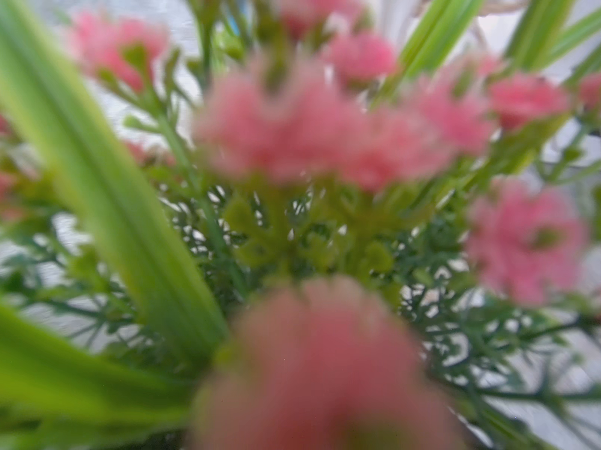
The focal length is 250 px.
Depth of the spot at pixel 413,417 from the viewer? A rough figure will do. 0.06 meters
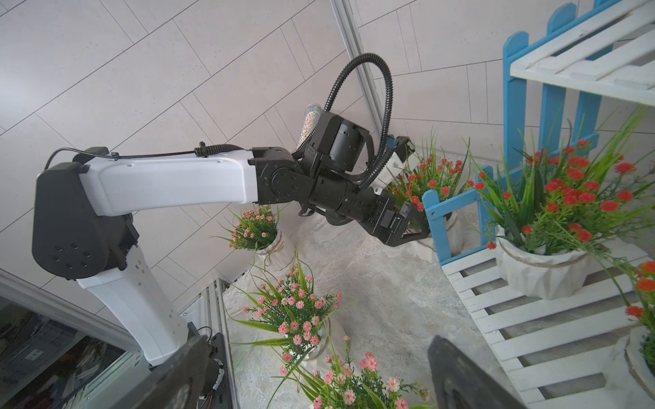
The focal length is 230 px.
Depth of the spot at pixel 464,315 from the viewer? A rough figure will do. 0.36 meters
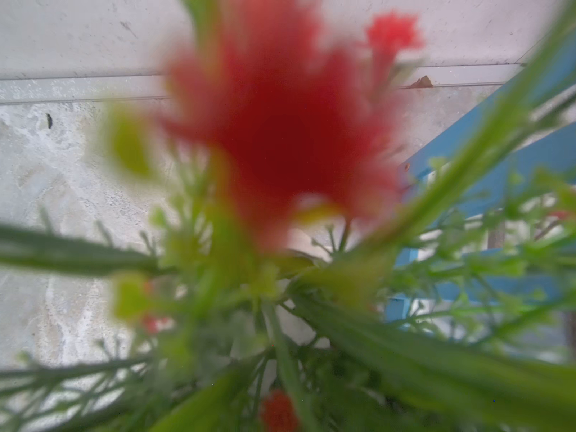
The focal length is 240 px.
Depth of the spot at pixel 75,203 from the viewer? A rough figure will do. 0.16 meters
